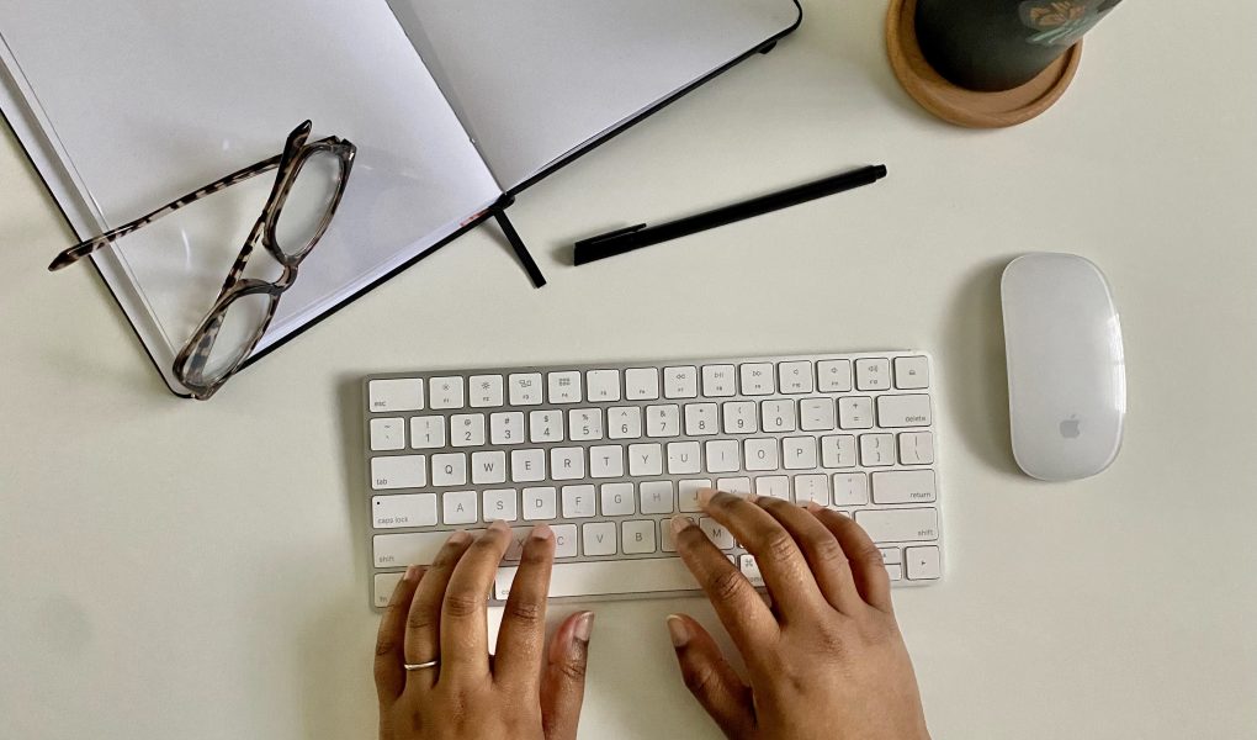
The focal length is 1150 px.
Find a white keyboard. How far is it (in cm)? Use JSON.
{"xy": [650, 458], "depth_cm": 56.0}
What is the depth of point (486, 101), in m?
0.545
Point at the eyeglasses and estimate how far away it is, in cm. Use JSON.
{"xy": [271, 232], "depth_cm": 52.7}
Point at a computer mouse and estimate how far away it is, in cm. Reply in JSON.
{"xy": [1064, 366], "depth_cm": 55.9}
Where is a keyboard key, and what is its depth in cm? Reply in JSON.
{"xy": [608, 577], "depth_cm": 56.1}
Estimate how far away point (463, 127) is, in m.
0.548
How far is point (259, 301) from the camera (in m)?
0.540
